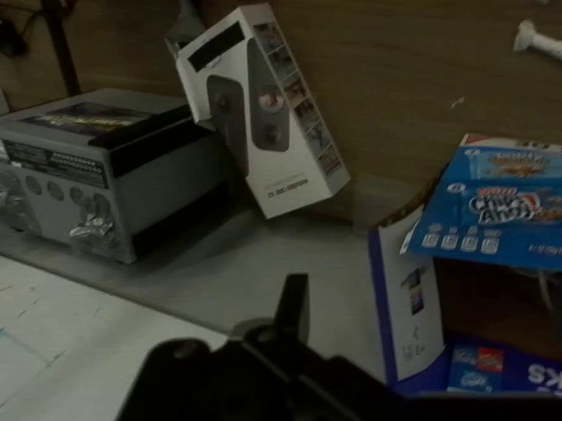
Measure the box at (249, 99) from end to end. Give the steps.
Real size ≈ 23.1 cm
Endpoints: (214, 25), (301, 206)
Size in the image = √((301 - 214)² + (206 - 25)²) = 201 px
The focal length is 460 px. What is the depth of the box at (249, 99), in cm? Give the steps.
Distance = focal length · real size / size in the image = 460 · 23.1 / 201 = 52.9 cm
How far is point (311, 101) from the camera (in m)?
0.57
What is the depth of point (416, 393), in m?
0.40
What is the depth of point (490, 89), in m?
0.49
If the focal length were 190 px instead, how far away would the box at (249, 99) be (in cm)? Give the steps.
Distance = focal length · real size / size in the image = 190 · 23.1 / 201 = 21.8 cm
